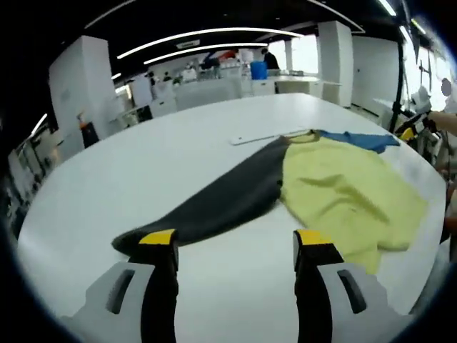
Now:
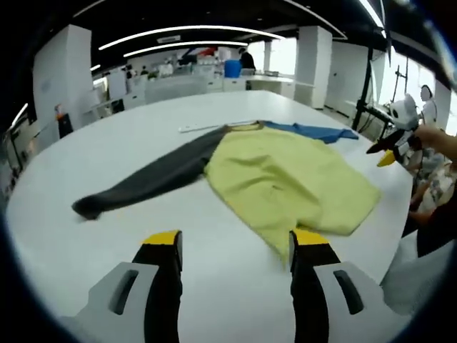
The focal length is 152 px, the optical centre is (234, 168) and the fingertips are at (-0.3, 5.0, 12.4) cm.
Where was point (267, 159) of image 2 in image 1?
[340, 179]
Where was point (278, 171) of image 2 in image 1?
[352, 191]
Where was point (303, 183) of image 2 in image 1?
[375, 203]
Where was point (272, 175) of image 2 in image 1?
[346, 196]
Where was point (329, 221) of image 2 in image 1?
[397, 240]
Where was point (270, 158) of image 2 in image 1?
[343, 178]
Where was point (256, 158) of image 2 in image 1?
[329, 177]
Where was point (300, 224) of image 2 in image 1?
[378, 246]
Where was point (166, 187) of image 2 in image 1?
[240, 219]
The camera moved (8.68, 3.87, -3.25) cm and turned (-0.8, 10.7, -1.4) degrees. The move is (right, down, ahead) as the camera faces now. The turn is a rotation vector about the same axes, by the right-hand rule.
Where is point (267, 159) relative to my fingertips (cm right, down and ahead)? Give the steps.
Same point in image 1: (340, 179)
Lens distortion: too large to triangulate
Depth ≈ 31.2 cm
Right of the camera = (x - centre x) * depth / focal length = (267 - 234) * 31.2 / 152 = 6.8 cm
Down from the camera = (y - centre y) * depth / focal length = (159 - 168) * 31.2 / 152 = -1.8 cm
From the fingertips = (right, down, depth) - fingertips = (6.8, -1.8, 31.2) - (-0.3, 5.0, 12.4) = (7.1, -6.8, 18.8) cm
If I closed now, would that point be between the fingertips? no
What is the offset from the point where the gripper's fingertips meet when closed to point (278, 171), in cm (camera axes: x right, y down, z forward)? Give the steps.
Same point in image 1: (352, 191)
Lens distortion: too large to triangulate
Depth ≈ 28.2 cm
Right of the camera = (x - centre x) * depth / focal length = (278 - 234) * 28.2 / 152 = 8.2 cm
Down from the camera = (y - centre y) * depth / focal length = (171 - 168) * 28.2 / 152 = 0.6 cm
From the fingertips = (right, down, depth) - fingertips = (8.2, 0.6, 28.2) - (-0.3, 5.0, 12.4) = (8.5, -4.4, 15.8) cm
If I closed now, would that point be between the fingertips? no
